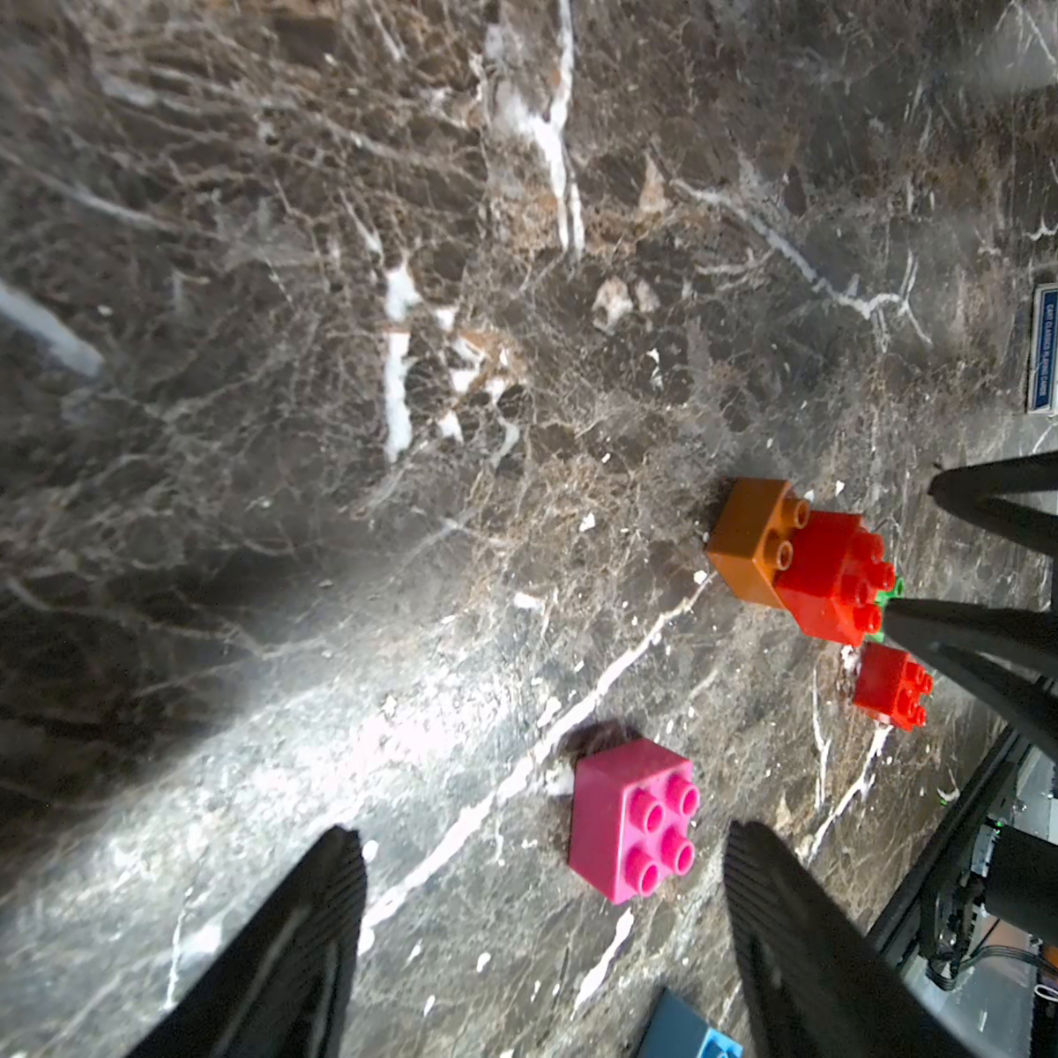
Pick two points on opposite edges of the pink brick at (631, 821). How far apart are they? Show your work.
Actual size ≈ 3.6 cm
Opposite edges: (573, 817), (688, 825)
Size in the image = √((688 − 573)² + (825 − 817)²) = 115 px
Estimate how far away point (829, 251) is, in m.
0.248
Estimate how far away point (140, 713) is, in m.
0.105
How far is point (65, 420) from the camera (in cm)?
9.5
